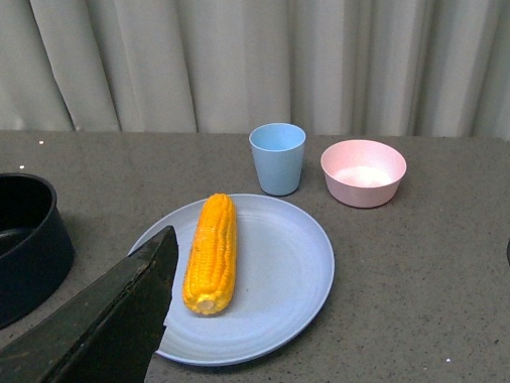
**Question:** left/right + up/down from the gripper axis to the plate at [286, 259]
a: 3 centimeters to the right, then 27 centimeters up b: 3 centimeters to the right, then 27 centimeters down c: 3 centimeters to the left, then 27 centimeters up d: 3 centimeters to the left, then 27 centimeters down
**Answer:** d

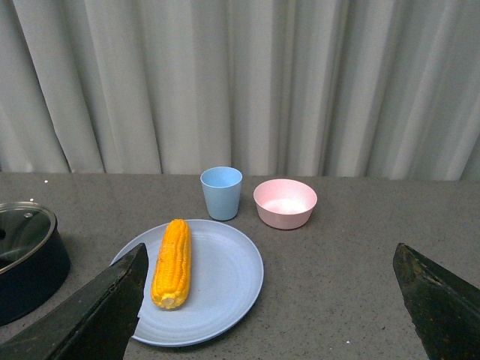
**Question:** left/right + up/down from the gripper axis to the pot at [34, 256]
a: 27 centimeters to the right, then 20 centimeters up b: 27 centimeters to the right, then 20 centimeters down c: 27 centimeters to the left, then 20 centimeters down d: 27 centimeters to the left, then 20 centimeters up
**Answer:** c

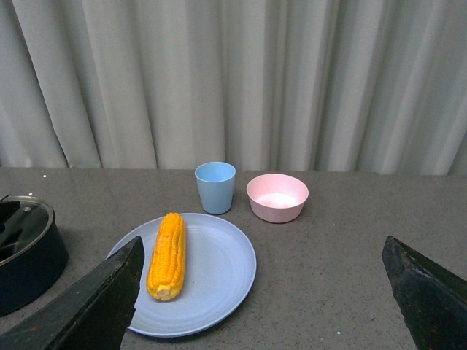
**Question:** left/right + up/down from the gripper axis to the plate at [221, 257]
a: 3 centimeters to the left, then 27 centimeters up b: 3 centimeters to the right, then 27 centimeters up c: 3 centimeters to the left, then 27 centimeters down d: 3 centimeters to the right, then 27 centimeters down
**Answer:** c

